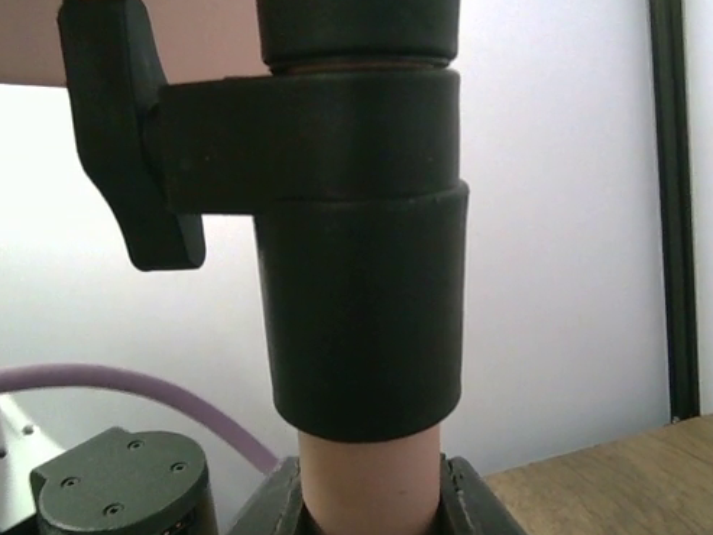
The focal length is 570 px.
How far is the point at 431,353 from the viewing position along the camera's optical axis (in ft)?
0.230

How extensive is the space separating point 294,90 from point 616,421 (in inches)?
34.57

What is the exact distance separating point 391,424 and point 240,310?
0.639m

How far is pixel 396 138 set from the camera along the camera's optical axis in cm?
6.2

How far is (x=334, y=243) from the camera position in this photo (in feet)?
0.212

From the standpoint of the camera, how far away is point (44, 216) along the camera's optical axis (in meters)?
0.638

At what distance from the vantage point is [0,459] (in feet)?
0.901

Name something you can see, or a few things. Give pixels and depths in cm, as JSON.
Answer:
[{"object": "pink pole", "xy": [370, 506], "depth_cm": 7.4}, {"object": "black collar", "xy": [360, 289], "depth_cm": 6.6}]

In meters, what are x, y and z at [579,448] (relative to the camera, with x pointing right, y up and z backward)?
(0.325, -0.265, -0.806)

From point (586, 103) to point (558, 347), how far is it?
327 mm

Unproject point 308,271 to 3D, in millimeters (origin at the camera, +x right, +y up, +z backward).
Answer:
(-6, 0, -67)

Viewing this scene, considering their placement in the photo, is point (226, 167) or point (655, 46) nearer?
point (226, 167)

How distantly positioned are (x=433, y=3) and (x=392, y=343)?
38 millimetres

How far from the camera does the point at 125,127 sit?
0.096 m

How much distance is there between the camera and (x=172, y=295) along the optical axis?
0.675 metres

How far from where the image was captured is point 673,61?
0.711m

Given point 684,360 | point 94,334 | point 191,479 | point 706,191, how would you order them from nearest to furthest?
1. point 191,479
2. point 94,334
3. point 706,191
4. point 684,360

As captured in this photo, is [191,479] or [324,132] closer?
[324,132]
